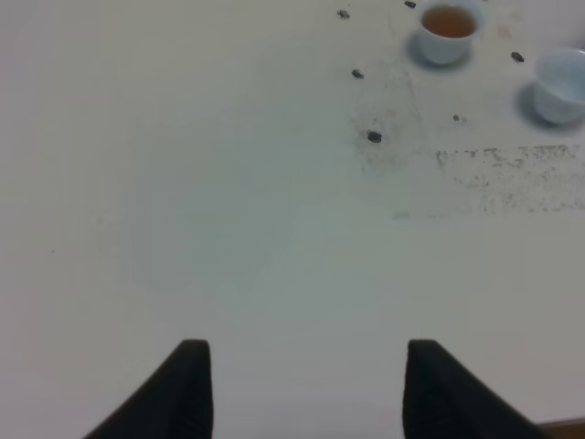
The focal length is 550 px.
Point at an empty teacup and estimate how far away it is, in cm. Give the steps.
Pixel: (558, 83)
Endpoints: (558, 48), (558, 123)
Size in the image = 123 - 48 = 75 px
True size: about 5.9 cm
Distance from the camera = focal length * true size / size in the image = 550 * 5.9 / 75 = 43.3 cm
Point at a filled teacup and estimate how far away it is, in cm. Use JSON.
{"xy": [447, 31], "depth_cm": 46.8}
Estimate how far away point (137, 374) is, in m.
0.325
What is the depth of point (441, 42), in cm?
45.3
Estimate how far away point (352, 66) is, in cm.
47.4
